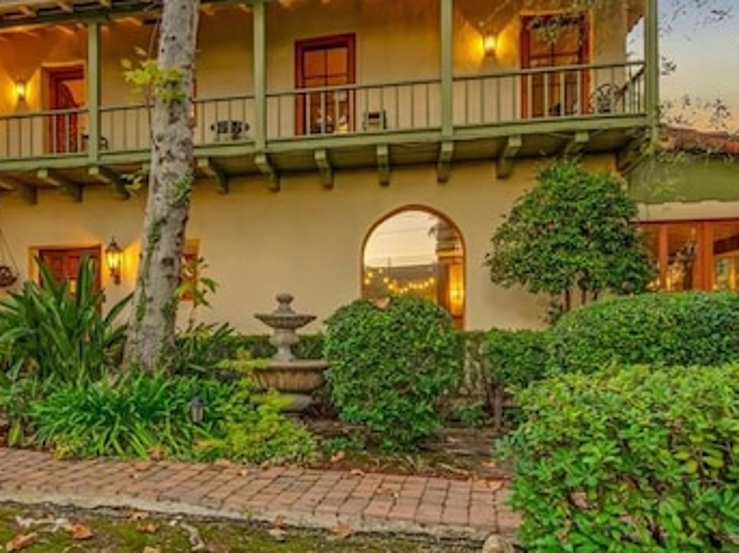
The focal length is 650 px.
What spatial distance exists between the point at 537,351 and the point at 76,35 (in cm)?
833

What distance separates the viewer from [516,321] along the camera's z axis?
943cm

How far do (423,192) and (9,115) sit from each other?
6.32 metres

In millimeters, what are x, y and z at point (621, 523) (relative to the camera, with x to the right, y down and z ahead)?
(824, 824, 2471)

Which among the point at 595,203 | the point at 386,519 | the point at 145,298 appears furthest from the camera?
the point at 595,203

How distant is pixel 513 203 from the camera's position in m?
9.31

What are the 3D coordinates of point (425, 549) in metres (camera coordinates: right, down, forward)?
(0.24, 1.28, 3.31)

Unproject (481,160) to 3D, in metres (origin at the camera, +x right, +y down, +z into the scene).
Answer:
(1.51, -1.66, 9.42)

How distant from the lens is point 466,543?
11.1ft

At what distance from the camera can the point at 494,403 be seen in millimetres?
7454

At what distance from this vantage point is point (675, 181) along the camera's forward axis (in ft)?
29.8

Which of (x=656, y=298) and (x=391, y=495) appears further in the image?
(x=656, y=298)

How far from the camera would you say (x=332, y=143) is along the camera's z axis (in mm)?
8546

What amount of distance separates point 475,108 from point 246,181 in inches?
136

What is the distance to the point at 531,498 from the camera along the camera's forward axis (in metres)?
2.63

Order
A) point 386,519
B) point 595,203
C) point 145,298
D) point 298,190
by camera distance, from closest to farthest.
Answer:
point 386,519
point 145,298
point 595,203
point 298,190

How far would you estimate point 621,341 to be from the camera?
19.2 ft

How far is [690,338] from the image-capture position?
225 inches

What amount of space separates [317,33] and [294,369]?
5573mm

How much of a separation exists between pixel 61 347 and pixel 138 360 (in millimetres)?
802

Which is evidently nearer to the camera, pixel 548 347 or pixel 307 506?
pixel 307 506

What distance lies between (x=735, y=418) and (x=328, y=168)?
7181 millimetres

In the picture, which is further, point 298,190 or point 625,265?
point 298,190
